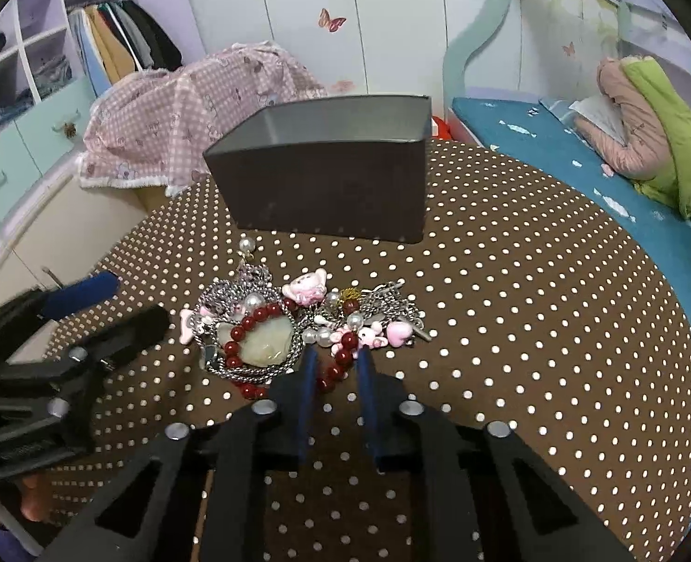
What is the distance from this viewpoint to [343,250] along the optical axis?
0.180 meters

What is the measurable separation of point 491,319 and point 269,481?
5.15 inches

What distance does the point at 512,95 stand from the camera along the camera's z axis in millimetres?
1055

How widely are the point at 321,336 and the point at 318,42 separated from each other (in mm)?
1401

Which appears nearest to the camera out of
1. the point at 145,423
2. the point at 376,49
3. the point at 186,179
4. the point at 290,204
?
the point at 145,423

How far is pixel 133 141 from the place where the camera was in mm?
622

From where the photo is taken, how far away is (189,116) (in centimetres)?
55.7

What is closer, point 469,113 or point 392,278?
point 392,278

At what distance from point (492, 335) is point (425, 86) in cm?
142.5

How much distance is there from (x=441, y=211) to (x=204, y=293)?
170mm

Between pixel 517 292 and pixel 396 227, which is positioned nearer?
pixel 517 292

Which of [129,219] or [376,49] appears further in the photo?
[376,49]

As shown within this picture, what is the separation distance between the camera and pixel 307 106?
0.194 meters

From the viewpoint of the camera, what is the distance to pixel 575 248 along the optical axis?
0.152m

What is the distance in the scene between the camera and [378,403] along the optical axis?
8.1cm

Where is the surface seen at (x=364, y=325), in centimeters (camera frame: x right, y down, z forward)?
(0.9, 2.1, 13.7)

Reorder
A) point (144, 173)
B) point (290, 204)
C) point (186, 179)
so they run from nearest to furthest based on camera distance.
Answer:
1. point (290, 204)
2. point (186, 179)
3. point (144, 173)

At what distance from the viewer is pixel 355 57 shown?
1.034 meters

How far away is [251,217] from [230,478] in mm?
180

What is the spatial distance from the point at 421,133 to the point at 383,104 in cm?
6.3

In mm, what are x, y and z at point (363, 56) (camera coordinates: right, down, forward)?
(96, -1034, 1029)

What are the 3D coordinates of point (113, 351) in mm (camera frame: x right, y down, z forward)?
(-87, 26, 79)

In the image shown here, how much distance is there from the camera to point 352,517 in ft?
0.281
